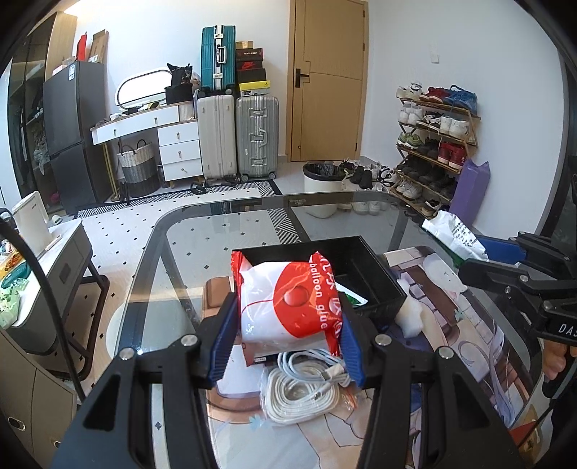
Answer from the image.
Say the depth of point (336, 340).
Answer:
Roughly 0.097m.
Which has more distance from the camera: point (343, 64) or point (408, 319)?
Answer:
Point (343, 64).
Along the viewing direction, how far away is point (157, 394)?
Answer:
Roughly 0.168m.
From where this photo was taken, how far away is point (300, 85)?
Answer:
Roughly 1.881m.
Which is closer to where the photo was taken from, point (448, 129) or point (258, 178)?
Answer:
Point (448, 129).
Straight-line distance, point (343, 64) to point (408, 319)?
Answer:
Roughly 2.603m.
